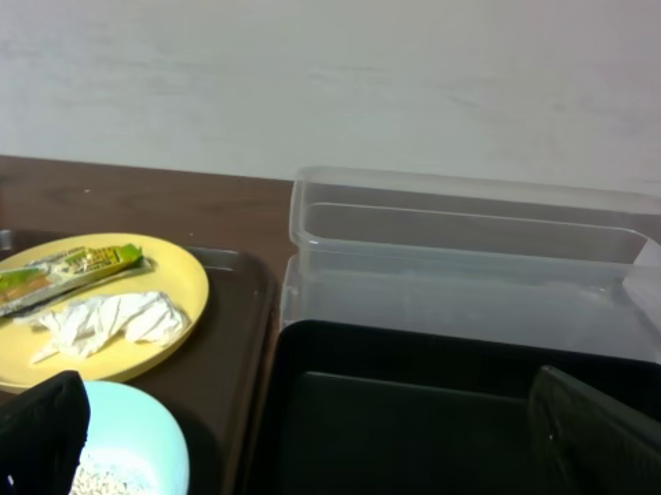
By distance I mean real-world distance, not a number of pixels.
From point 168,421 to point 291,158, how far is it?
1.432ft

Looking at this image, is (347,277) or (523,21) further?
(523,21)

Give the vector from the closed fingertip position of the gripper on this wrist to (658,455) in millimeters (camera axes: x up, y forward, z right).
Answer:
(5, -29, 53)

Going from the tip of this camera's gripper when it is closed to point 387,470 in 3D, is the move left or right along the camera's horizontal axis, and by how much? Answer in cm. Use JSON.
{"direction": "right", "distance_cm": 4.0}

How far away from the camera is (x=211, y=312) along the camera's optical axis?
0.360 meters

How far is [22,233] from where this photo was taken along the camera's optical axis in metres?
0.412

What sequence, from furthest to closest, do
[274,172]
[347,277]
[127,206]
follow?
[274,172]
[127,206]
[347,277]

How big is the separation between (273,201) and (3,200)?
1.035ft

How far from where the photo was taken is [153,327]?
31.2 cm

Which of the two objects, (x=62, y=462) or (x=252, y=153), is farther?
(x=252, y=153)

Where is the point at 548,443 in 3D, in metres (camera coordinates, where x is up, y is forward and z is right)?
(-0.039, 0.092, 0.043)

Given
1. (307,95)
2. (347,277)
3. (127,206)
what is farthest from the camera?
(307,95)

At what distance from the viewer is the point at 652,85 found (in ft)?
1.801

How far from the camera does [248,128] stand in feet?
1.901

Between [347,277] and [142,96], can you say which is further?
[142,96]

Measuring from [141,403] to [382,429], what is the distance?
14.8 centimetres

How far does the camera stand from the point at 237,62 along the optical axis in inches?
21.20

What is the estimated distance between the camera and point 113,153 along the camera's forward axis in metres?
0.599

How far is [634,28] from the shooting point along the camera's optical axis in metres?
0.518

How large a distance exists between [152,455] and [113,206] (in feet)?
1.171

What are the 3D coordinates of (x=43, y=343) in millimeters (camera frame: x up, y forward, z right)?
(-69, 305, -206)

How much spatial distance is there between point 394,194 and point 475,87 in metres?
0.254

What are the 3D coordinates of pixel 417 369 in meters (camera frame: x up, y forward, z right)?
(-0.086, 0.319, 0.061)

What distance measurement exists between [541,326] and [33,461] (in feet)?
1.074

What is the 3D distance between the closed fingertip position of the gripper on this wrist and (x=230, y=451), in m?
0.188

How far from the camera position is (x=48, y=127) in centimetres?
58.0

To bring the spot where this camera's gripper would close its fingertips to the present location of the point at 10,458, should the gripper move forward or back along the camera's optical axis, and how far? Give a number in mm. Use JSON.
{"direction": "back", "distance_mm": 26}
